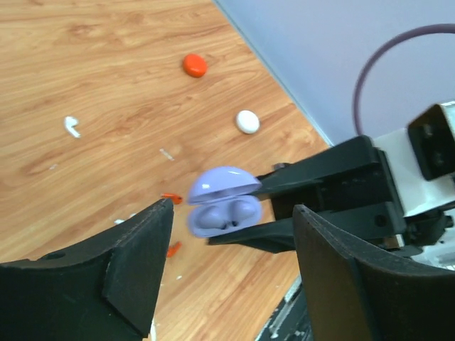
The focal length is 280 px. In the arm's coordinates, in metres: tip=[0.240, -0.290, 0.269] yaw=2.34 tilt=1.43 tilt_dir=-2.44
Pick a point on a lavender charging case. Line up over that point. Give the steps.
Lavender charging case: pixel (225, 211)
Going straight down, the gripper lands at: (213, 219)
Error right in the picture ≈ 0.007 m
Error up in the picture ≈ 0.007 m
Picture right, in the arm's axes = (cos(yaw), sin(yaw)) = (cos(2.34), sin(2.34)) = (-0.696, 0.718)
Picture up, in the arm's axes = (-sin(yaw), cos(yaw)) = (-0.718, -0.696)
Move = error right * picture right + error up * picture up = 0.007 * (-0.696, 0.718) + 0.007 * (-0.718, -0.696) = (-0.010, 0.000) m
New position = tip + move = (0.240, -0.290) + (-0.010, 0.000) = (0.230, -0.290) m
Distance to move = sqrt((-0.010)^2 + 0.000^2) = 0.010 m
Lined up before moving (within 0.02 m)? 0.010 < 0.02, so yes
